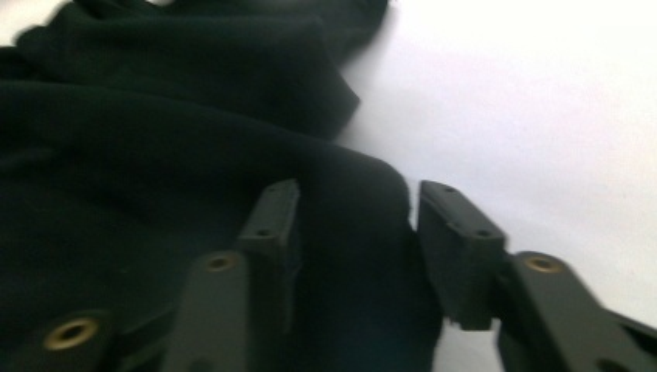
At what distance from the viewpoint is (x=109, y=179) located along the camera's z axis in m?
0.162

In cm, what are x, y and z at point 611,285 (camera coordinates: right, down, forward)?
(11.3, 4.0, 13.3)

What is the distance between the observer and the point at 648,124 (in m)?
0.179

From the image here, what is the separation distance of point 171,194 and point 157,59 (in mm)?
88

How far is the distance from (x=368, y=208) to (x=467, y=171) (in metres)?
0.075

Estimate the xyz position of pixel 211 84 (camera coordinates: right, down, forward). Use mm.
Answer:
(-62, -53, 178)

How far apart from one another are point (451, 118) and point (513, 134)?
1.32 inches

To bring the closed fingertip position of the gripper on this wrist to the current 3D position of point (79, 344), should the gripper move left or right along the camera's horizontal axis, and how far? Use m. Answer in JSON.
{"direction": "left", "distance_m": 0.049}

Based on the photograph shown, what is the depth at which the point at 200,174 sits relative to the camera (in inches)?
5.71

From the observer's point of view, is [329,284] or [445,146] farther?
[445,146]

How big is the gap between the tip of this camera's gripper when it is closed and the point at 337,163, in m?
0.024

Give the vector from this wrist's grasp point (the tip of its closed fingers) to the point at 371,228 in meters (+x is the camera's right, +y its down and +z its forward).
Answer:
(0.007, 0.009, 0.009)

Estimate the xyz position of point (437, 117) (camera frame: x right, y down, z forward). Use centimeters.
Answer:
(6.3, -3.9, 19.4)

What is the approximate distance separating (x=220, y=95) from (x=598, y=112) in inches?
8.21

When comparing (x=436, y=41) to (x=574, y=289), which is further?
(x=436, y=41)

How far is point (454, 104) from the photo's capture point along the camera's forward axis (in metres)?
0.199

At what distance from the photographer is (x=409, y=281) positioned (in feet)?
0.370

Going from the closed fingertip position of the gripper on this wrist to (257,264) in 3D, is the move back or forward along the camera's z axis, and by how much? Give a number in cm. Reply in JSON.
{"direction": "back", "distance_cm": 3.9}

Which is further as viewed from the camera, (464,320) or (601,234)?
(601,234)

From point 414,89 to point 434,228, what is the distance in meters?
0.143

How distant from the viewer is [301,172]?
13.2cm

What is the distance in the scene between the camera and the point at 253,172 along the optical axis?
13.8cm

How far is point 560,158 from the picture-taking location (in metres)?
0.171

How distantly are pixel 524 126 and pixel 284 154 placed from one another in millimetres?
138

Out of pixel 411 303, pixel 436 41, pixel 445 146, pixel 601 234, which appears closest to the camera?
pixel 411 303

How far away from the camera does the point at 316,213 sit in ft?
0.417

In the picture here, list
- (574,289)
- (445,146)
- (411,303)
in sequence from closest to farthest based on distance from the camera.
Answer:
(574,289)
(411,303)
(445,146)
